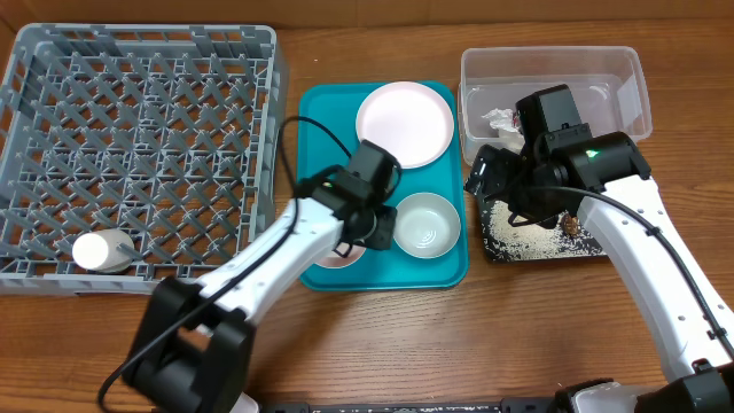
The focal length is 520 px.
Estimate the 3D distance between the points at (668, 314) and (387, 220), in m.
0.401
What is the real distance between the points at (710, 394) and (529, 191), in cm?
29.6
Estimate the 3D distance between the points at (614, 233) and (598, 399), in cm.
24.6
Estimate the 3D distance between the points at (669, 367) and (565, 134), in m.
0.252
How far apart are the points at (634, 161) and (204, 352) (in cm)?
42.7
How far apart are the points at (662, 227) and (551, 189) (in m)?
0.107
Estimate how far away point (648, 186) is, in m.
0.485
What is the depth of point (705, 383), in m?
0.391
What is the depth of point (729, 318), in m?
0.418
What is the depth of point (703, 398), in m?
0.385
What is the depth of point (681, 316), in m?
0.423
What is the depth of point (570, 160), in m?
0.507
